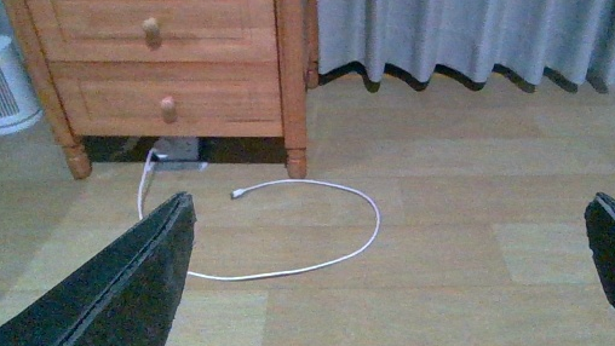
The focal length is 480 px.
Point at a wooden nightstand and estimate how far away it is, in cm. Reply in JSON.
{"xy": [160, 5], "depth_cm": 72.8}
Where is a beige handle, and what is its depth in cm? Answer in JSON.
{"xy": [168, 103], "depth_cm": 80.6}
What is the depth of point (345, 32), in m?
1.158
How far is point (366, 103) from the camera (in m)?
1.173
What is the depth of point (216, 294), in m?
0.709
